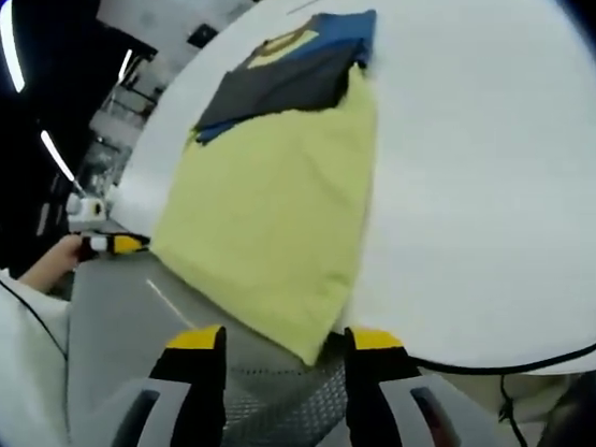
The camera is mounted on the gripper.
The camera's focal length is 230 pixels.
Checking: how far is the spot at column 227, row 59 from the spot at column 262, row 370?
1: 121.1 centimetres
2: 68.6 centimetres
2: 68.6 centimetres
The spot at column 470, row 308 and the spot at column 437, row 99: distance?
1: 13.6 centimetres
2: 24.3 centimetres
1: 13.6 centimetres
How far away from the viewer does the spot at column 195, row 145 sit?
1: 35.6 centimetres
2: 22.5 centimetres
1: 35.6 centimetres
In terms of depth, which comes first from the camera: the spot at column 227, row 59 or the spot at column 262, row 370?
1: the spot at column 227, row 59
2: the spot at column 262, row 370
2: the spot at column 262, row 370
